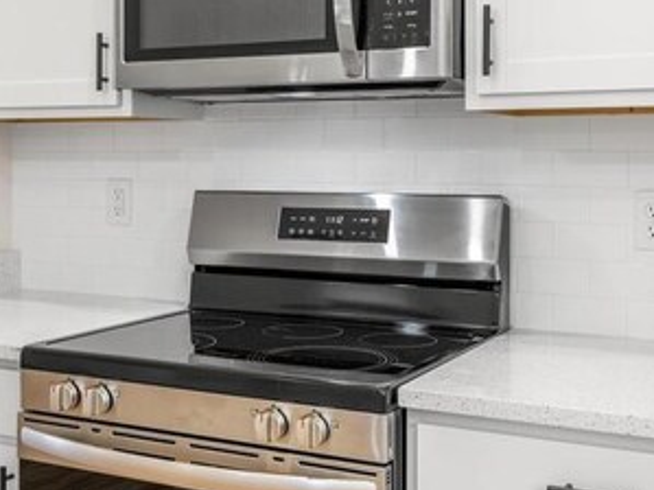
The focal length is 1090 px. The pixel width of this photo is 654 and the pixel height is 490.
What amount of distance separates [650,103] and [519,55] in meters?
0.25

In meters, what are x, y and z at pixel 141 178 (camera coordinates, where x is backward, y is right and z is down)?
(-2.72, -0.47, -0.17)

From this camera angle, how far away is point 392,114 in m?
2.40

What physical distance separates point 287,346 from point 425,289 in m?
0.36

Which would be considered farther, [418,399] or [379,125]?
[379,125]

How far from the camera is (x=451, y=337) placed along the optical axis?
222cm

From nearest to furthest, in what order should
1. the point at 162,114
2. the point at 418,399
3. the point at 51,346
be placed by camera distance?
the point at 418,399 < the point at 51,346 < the point at 162,114

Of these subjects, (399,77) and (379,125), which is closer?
(399,77)

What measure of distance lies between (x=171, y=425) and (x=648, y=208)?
39.9 inches

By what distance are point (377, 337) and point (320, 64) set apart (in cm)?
56

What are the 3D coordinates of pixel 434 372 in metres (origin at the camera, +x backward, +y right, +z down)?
(-1.85, 0.18, 0.21)

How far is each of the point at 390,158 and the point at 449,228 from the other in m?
0.24

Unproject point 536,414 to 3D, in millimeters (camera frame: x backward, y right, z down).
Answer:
(-1660, 313, 251)

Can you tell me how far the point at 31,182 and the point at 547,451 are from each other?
67.8 inches

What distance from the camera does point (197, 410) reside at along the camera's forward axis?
6.19ft

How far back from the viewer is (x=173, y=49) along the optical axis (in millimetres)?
2261

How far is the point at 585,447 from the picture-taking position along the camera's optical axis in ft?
5.43

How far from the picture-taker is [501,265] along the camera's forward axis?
2238 millimetres

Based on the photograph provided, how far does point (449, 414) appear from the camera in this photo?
1.74 m

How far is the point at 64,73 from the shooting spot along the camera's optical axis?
2.44 m

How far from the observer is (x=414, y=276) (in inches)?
90.2

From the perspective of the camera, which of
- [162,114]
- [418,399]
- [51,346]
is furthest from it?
[162,114]

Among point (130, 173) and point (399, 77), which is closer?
point (399, 77)
